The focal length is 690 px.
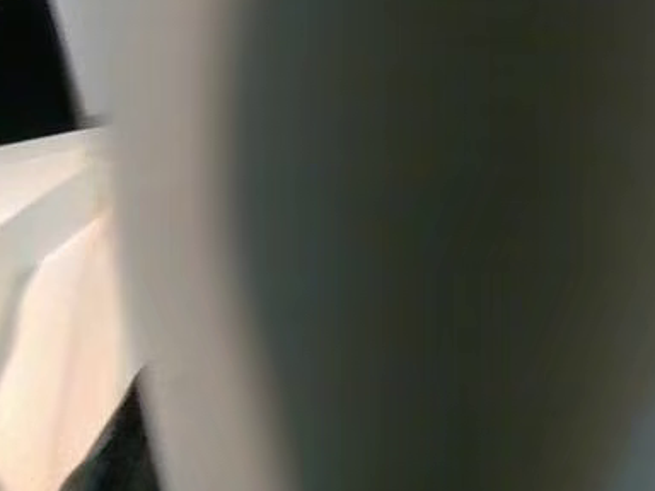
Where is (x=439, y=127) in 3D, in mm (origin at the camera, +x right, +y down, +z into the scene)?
(8, -8, 49)

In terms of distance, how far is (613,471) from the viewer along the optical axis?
0.063 m

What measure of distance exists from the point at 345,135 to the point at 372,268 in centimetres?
1.0

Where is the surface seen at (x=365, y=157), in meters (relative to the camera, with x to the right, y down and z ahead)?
(0.003, -0.006, 0.050)

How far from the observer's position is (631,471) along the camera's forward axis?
0.063 m

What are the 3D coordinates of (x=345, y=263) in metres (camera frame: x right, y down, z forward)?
(0.001, 0.001, 0.053)

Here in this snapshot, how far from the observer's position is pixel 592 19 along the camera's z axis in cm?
4.7

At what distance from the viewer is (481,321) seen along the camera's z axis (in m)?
0.054

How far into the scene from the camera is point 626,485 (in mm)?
64

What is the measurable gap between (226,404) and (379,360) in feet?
0.047

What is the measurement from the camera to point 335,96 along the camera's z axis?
4.9 cm

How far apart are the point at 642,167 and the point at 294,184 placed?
1.03 inches

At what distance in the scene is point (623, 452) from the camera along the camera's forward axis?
0.062m

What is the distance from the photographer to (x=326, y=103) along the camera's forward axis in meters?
0.049

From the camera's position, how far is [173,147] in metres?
0.051

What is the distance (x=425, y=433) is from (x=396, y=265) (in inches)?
0.61

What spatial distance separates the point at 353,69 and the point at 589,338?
0.095 feet
